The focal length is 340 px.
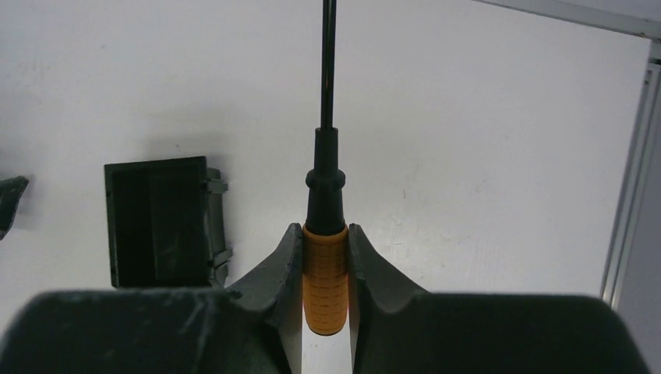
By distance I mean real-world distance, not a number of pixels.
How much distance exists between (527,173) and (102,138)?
58.8 centimetres

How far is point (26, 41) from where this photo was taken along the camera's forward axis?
463 mm

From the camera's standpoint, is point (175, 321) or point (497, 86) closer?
point (175, 321)

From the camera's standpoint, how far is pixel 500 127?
46.1cm

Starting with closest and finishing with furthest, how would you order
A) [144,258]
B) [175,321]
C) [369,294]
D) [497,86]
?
[175,321] < [369,294] < [144,258] < [497,86]

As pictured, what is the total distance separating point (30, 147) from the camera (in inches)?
18.16

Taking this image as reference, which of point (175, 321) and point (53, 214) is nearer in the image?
point (175, 321)

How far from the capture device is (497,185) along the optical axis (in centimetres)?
46.0

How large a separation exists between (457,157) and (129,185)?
42.9 cm

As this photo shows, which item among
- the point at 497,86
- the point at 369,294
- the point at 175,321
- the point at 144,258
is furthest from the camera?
the point at 497,86

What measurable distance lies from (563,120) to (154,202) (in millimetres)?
575

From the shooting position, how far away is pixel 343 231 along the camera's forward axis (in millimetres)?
137

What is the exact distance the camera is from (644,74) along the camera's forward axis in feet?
1.521

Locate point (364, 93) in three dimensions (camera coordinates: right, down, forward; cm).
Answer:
(4.6, -13.3, 46.2)

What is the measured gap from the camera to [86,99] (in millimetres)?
462

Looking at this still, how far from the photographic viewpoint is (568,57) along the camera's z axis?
463 mm

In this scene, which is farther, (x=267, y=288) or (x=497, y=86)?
(x=497, y=86)

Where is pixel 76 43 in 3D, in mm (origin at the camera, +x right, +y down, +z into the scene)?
(-354, -204, 463)

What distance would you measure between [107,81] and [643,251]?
0.777 metres

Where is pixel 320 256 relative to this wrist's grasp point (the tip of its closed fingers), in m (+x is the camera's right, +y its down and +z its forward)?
(-0.003, 0.009, -0.013)

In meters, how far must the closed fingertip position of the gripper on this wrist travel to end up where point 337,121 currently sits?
0.332

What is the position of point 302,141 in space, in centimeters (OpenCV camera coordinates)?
(-3.9, -6.7, 46.1)

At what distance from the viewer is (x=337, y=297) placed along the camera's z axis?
14.5 cm

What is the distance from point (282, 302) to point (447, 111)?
1.479 feet

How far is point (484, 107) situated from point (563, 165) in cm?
13.7

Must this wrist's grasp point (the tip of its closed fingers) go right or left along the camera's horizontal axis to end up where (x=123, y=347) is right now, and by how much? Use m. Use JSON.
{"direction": "left", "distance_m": 0.018}

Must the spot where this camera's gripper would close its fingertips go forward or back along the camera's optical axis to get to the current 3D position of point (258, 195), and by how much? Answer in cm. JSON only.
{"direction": "forward", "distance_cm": 31.1}
